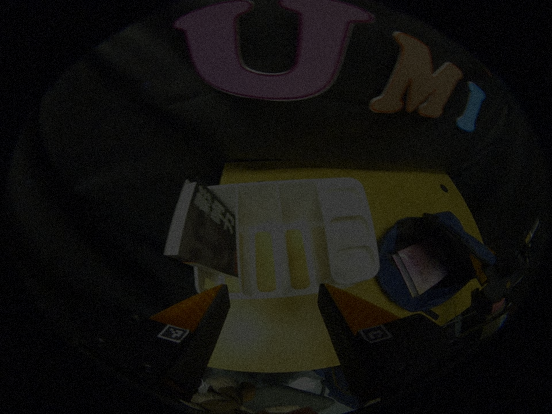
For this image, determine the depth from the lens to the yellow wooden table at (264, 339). 34.3 cm
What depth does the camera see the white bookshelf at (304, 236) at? 50.9 cm
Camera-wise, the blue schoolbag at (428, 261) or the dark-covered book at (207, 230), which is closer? the dark-covered book
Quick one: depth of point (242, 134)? 45.5 cm
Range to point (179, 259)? 24.0 cm
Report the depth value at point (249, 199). 40.5 cm
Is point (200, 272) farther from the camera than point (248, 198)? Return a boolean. false
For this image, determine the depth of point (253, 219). 48.5 cm
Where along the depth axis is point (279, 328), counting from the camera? 36.1 cm
